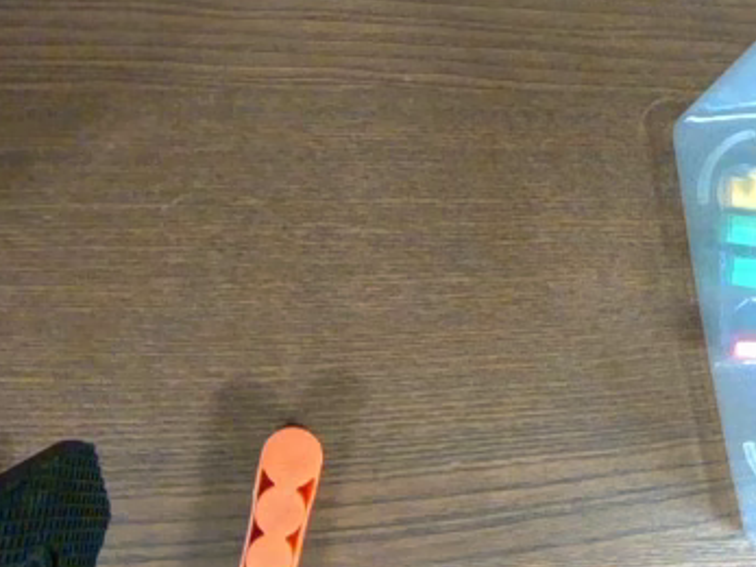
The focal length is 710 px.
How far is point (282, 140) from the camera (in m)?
0.26
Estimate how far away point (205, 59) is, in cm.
26.7
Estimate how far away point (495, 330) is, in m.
0.26
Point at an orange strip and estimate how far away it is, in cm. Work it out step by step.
Pixel: (275, 528)
Endpoints: (251, 518), (307, 529)
Size in pixels = sqrt((307 - 251)**2 + (529 - 518)**2) = 57 px
True size ~ 1.7 cm
Distance from the camera = focal length * true size / size in pixels = 710 * 1.7 / 57 = 21.2 cm
